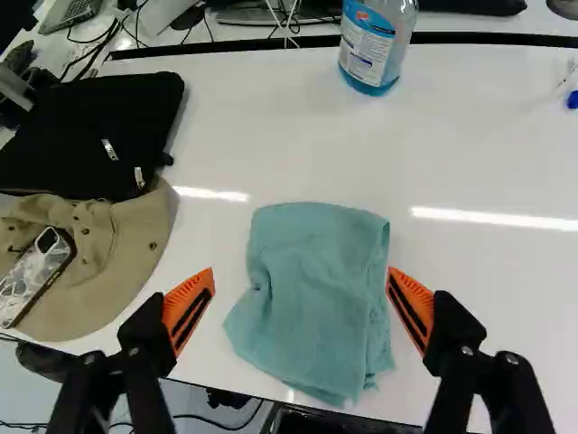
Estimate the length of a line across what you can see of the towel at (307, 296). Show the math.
Physical size ≈ 17.4 cm
Opposite edges: (249, 281), (388, 318)
Apparent size = √((388 − 249)² + (318 − 281)²) = 144 px
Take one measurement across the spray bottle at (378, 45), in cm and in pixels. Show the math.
Physical size ≈ 10.4 cm
Opposite edges: (340, 43), (406, 48)
Apparent size = √((406 − 340)² + (48 − 43)²) = 66 px
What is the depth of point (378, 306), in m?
0.259
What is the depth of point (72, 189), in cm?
32.4
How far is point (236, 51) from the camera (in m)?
0.465
